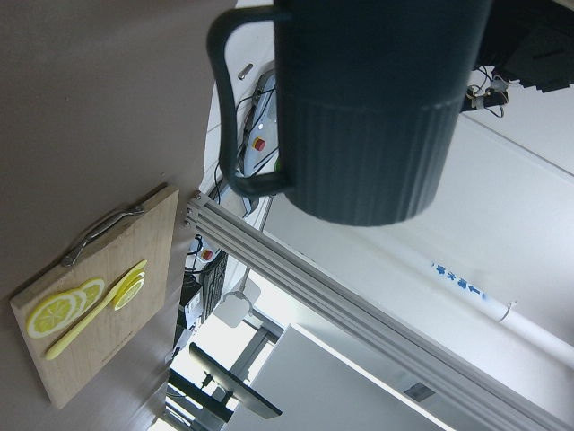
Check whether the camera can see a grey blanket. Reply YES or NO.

NO

